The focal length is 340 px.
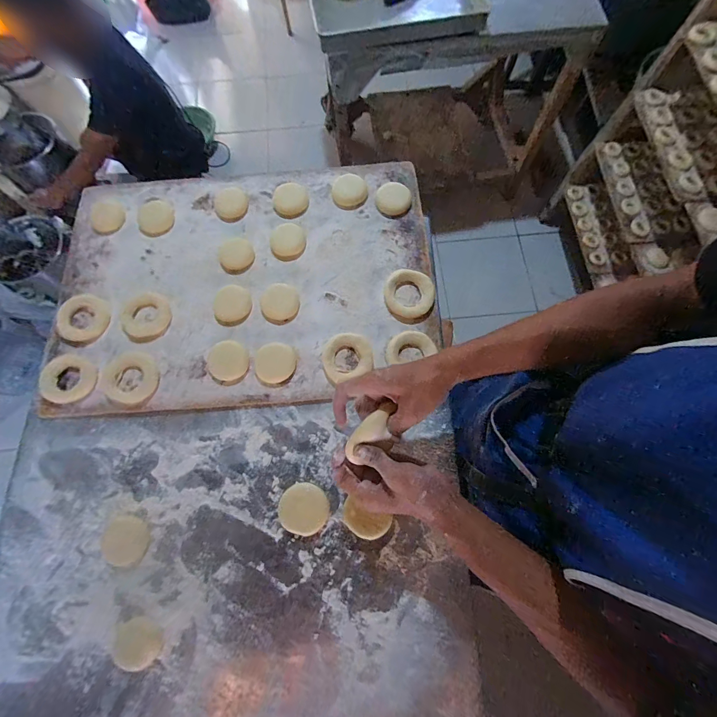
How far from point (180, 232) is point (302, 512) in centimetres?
50.3

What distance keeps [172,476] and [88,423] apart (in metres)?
0.15

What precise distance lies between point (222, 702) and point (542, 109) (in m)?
2.15

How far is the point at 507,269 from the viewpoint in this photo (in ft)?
5.11

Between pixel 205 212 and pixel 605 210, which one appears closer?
pixel 205 212

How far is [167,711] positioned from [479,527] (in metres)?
0.44

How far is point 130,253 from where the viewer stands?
58.0cm

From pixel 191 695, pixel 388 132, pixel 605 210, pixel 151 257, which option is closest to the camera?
pixel 191 695

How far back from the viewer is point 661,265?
1.07 meters

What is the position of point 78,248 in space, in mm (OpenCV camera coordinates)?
(-490, -192, 590)

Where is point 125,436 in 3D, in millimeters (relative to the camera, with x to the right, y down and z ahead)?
(-345, 116, 500)

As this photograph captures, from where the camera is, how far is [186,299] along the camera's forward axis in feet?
1.81

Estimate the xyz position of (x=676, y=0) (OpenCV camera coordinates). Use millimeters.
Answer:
(989, -1114, 1049)

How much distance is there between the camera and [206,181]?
61.3 centimetres

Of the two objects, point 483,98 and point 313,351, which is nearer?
point 313,351

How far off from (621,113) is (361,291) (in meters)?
1.34

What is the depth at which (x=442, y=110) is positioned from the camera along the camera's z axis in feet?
5.30

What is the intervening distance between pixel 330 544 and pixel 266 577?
9.2 cm

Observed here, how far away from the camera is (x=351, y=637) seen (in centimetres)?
42.2

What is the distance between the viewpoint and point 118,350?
52.4cm

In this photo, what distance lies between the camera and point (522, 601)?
32.3cm

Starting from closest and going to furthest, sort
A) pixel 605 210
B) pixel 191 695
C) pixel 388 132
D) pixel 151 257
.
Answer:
1. pixel 191 695
2. pixel 151 257
3. pixel 605 210
4. pixel 388 132
